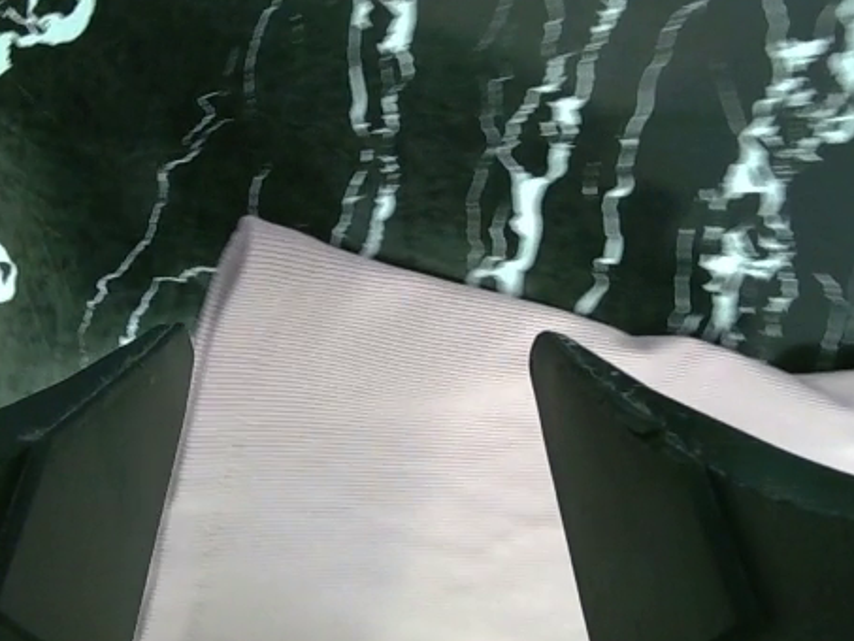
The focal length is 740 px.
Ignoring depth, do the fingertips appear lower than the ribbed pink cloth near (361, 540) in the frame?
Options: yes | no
no
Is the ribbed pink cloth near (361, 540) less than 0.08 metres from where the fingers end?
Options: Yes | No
No
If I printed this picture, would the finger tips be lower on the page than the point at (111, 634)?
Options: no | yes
no
